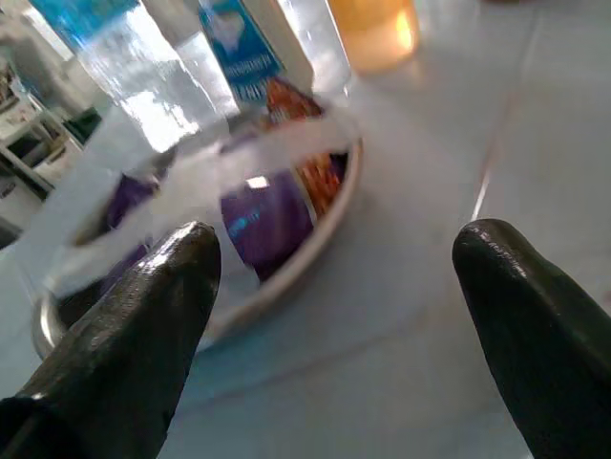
- the bowl @ (336, 212) depth (from camera) (cm): 12.5
- camera range to the spot at pixel (211, 219) (cm): 13.6
- depth margin the spot at pixel (205, 30) over the spot at pixel (78, 259) (cm): 6.2
